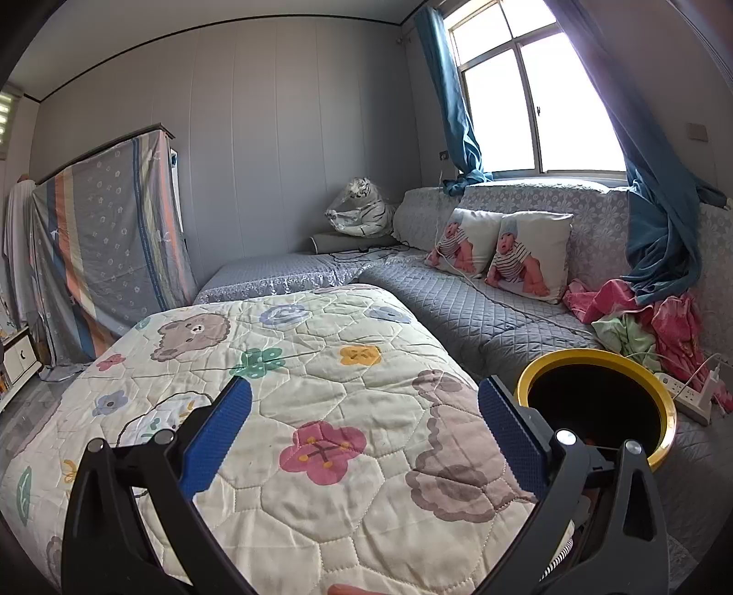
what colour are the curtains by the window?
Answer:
blue
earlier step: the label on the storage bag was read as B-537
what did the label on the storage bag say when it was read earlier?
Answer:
the label on the storage bag said B-537.
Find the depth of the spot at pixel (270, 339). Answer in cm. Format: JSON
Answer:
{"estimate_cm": 48.7}
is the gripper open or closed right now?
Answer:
it's open
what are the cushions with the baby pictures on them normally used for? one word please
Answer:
comfort
